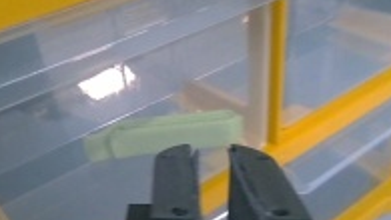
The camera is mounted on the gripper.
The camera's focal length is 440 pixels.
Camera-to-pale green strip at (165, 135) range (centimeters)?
13.1
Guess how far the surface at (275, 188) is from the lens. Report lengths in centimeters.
9.0
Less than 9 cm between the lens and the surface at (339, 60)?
No
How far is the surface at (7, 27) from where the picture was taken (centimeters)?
9.7
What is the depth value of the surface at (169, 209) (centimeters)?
8.1
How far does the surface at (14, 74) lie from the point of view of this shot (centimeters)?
10.0
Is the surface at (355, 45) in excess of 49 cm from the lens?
No
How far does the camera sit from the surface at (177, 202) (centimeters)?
8.3
